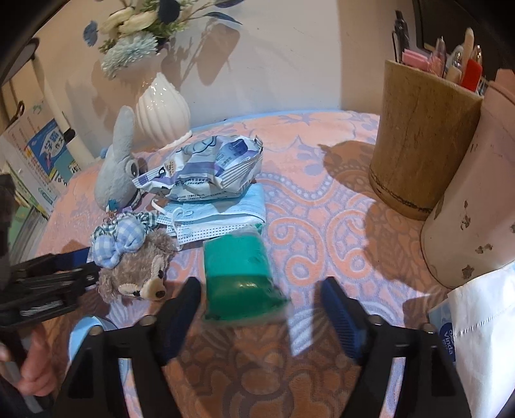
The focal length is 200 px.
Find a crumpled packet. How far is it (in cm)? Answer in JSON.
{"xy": [209, 170], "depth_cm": 14.1}
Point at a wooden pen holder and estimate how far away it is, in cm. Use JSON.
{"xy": [418, 135], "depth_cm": 8.9}
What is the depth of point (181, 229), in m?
0.147
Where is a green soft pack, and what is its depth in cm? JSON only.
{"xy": [238, 273], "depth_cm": 10.5}
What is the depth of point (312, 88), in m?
0.278
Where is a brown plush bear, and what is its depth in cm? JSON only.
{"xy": [138, 270], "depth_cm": 11.3}
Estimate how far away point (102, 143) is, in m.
0.368
